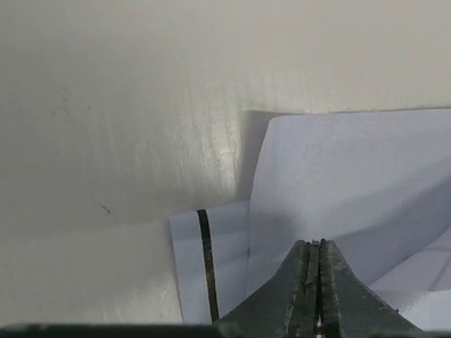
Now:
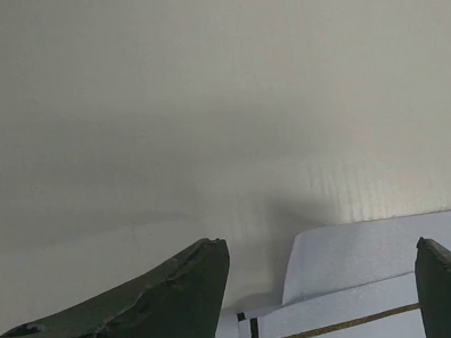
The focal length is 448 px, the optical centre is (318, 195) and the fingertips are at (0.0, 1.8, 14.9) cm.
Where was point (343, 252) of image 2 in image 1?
[318, 142]
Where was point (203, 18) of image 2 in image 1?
out of view
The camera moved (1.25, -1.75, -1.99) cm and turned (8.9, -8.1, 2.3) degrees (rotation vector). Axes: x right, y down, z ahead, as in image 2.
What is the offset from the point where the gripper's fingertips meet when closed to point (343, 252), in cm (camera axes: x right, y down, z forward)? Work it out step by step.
Same point in image 1: (318, 142)
Lens distortion: small
Without the rotation = (318, 142) rotated by (-8.9, 8.1, -2.3) degrees = (381, 211)
Disparity in y = 211 − 252 = -41 px
Pixels from centre = 211 − 195 = 16 px
Depth = (focal length × move down − pixels from centre × move ahead) / disparity = (448 × (-1.75) − 16 × (-1.99)) / (-41) = (-784 − (-31.84)) / (-41) = -752.16 / (-41) = 18.3 cm
Right of the camera = (x − centre x) × depth / focal length = (343 − 318) × 18.3 / 448 = 1.0 cm
Down from the camera = (y − centre y) × depth / focal length = (252 − 195) × 18.3 / 448 = 2.3 cm
From the fingertips = (right, down, depth) − fingertips = (1.0, 2.3, 18.3) − (0.0, 1.8, 14.9) = (1.0, 0.5, 3.4) cm
Is that point where the fingertips would close? no
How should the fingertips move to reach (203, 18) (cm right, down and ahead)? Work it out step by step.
Same point in image 1: out of view, so can't triangulate
Estimated depth ≈ 16.0 cm
Right of the camera = (x − centre x) × depth / focal length = (203 − 318) × 16.0 / 448 = -4.1 cm
Down from the camera = (y − centre y) × depth / focal length = (18 − 195) × 16.0 / 448 = -6.3 cm
From the fingertips = (right, down, depth) − fingertips = (-4.1, -6.3, 16.0) − (0.0, 1.8, 14.9) = (-4.1, -8.1, 1.1) cm
Is that point where the fingertips would close? no
